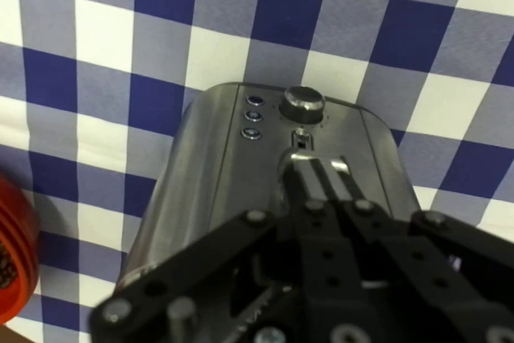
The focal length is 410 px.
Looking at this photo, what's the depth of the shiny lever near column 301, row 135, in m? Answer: 0.23 metres
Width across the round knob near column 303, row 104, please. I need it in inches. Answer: 1 inch
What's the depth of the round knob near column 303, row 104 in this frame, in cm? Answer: 23 centimetres
